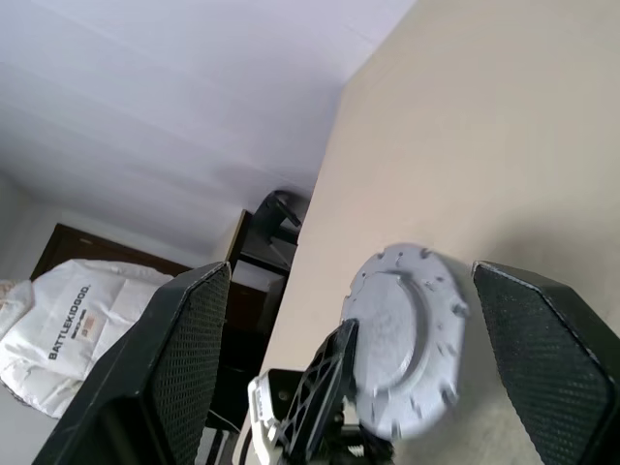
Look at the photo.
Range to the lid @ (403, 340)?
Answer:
6.1 inches
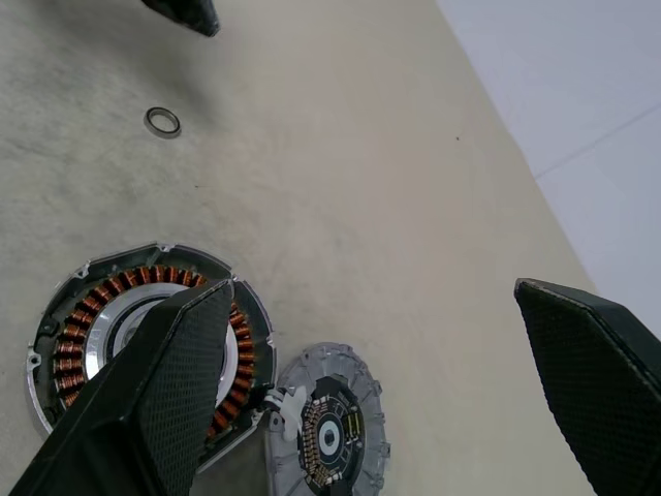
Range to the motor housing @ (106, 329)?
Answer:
6.0 inches
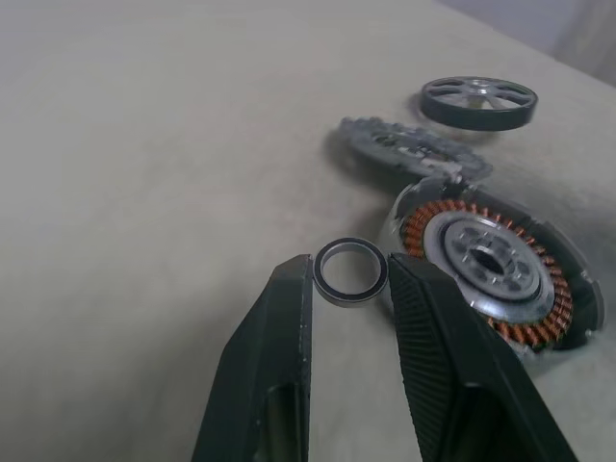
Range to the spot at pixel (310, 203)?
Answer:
6.2 inches
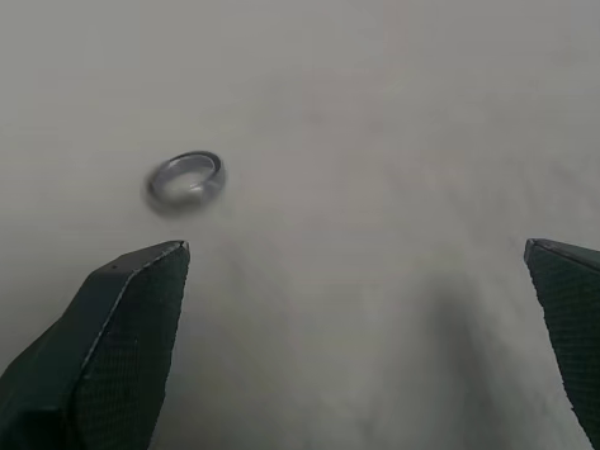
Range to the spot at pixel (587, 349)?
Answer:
3.1 inches
